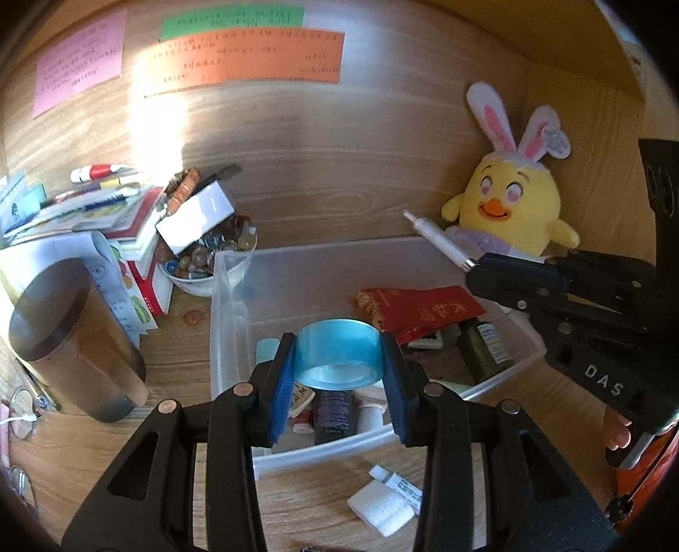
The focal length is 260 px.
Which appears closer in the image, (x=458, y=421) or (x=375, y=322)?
(x=458, y=421)

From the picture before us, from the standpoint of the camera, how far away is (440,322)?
0.735ft

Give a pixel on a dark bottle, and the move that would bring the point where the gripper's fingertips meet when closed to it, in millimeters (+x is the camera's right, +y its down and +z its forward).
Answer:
(484,346), offset (126, 27, 66)

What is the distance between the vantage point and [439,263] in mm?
283

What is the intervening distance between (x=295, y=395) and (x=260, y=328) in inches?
3.62

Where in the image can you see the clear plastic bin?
[231,293]

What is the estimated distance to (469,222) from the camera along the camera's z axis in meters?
0.32

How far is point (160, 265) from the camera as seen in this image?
0.21 m

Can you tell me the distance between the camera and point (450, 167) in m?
0.34

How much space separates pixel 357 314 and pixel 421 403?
159mm

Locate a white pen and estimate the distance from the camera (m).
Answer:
[437, 242], 0.156 m

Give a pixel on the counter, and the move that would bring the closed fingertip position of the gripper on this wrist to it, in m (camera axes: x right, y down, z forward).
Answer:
(178, 373), offset (-0.141, 0.053, 0.056)

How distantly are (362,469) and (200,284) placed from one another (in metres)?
0.20

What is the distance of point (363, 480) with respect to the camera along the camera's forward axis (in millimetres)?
143

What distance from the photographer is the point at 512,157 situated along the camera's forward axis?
0.26 m

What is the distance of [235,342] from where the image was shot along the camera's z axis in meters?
0.20

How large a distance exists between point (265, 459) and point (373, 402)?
9.9 centimetres

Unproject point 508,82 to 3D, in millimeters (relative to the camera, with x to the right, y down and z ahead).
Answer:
(261, -296, 254)

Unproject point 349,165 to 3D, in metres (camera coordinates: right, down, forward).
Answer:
(0.013, -0.133, 0.299)

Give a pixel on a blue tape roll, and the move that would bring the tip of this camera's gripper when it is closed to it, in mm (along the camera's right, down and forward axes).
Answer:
(338,354), offset (0, -5, -38)

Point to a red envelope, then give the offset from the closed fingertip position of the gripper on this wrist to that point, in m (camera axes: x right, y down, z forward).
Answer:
(425, 312), offset (0.080, 0.000, 0.101)

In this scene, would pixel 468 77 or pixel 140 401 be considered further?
pixel 468 77
